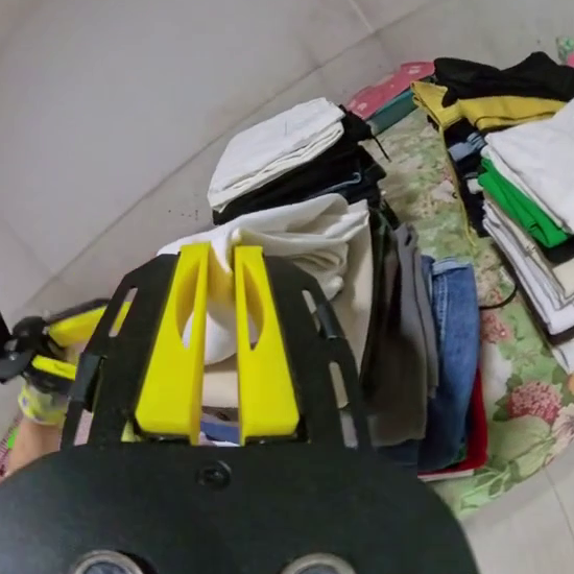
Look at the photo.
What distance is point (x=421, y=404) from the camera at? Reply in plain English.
From the viewpoint of this photo, point (x=421, y=404) is 9.1 inches away.

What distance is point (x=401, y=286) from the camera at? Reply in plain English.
From the viewpoint of this photo, point (x=401, y=286) is 11.6 inches away.

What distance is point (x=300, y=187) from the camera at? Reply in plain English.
From the viewpoint of this photo, point (x=300, y=187) is 23.6 inches away.

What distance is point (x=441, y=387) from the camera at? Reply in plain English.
From the viewpoint of this photo, point (x=441, y=387) is 10.4 inches away.

